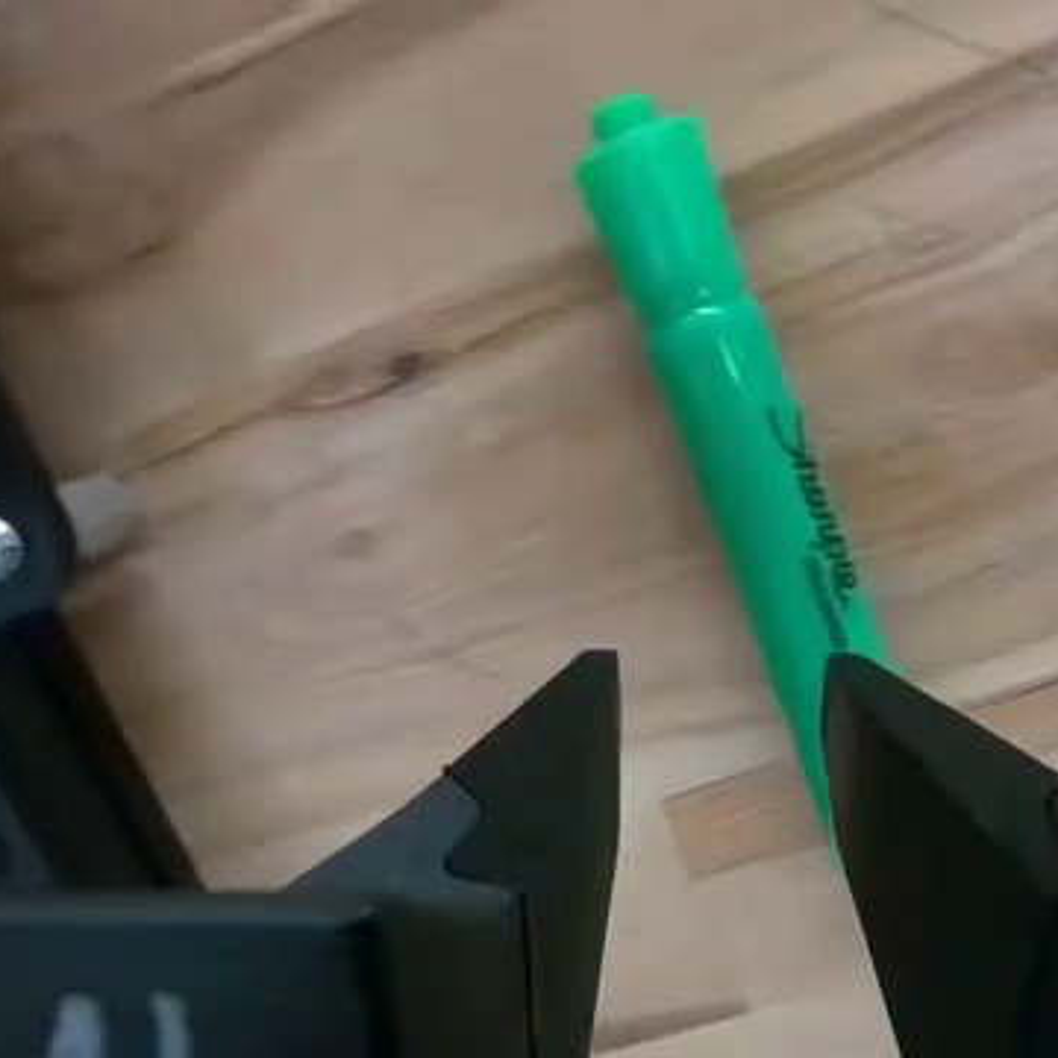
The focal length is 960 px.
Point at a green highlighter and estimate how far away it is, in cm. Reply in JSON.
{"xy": [727, 468], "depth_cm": 13.3}
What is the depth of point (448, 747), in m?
0.16
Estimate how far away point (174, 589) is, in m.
0.16
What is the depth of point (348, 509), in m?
0.15
